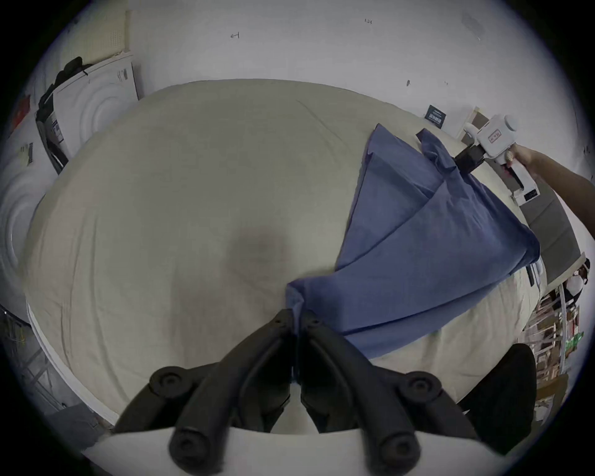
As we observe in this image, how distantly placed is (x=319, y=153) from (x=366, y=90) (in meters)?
0.92

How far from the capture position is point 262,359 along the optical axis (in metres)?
0.06

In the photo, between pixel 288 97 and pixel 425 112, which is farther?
pixel 425 112

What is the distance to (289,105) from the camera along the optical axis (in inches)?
13.59

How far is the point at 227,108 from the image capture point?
0.30 metres

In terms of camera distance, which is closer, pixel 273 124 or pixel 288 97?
pixel 273 124

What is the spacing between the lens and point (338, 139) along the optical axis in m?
0.27

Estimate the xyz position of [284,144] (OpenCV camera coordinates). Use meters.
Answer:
(-0.019, -0.139, 0.234)

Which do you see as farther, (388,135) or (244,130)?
(388,135)

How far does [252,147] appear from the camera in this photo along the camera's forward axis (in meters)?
0.22

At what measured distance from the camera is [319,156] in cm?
23.0

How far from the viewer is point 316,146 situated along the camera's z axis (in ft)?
0.80

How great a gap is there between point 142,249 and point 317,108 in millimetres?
458

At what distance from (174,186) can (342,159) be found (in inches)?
9.09

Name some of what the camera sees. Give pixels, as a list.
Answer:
- olive bed [167, 207]
- shirt [427, 244]

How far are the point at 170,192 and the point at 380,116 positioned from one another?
61.8cm

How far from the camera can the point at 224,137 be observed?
229 millimetres

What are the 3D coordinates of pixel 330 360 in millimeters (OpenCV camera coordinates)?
(14, 52, 62)
